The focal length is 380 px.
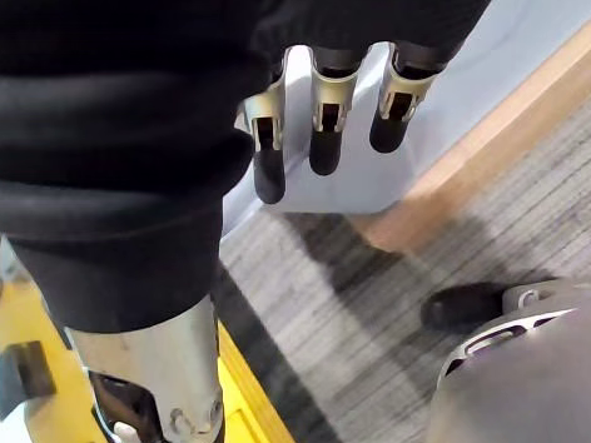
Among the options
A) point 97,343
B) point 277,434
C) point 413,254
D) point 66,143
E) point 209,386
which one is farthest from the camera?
point 413,254

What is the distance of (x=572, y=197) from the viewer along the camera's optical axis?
0.507 meters

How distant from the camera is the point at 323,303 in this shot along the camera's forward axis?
64.9 centimetres

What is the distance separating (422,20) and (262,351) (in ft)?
2.241

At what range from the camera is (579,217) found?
502 mm

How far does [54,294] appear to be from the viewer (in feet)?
0.235

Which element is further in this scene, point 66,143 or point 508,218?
point 508,218

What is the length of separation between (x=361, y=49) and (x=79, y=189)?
6.3cm

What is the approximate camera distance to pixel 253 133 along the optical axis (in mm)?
144

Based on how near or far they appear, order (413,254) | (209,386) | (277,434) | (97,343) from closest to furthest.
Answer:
1. (97,343)
2. (209,386)
3. (277,434)
4. (413,254)

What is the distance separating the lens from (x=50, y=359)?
0.600m

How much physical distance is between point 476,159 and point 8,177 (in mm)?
419

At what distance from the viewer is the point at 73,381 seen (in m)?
0.567

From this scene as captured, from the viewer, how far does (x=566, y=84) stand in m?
0.391

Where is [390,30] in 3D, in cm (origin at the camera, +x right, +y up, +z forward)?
(1.9, 3.8, 8.0)

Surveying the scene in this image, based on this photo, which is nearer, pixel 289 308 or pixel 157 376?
pixel 157 376

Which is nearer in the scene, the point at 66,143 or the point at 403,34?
the point at 66,143

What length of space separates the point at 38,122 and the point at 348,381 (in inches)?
25.27

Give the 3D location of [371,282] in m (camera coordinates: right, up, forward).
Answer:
(0.122, -0.098, 0.616)

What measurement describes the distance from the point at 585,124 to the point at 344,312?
0.416 m

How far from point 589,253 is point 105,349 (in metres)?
0.583

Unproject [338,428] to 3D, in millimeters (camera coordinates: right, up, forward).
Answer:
(71, -342, 613)

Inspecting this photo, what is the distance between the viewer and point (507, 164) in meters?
0.519
